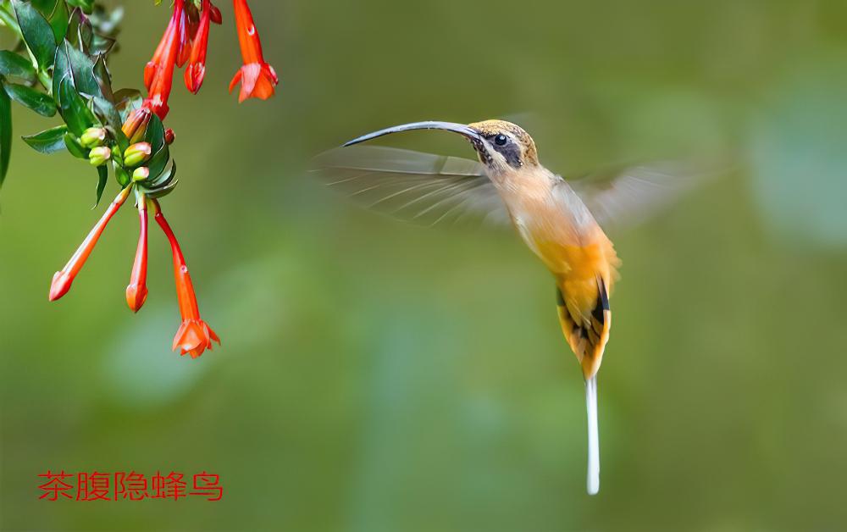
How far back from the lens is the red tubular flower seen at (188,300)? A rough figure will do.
about 40 cm
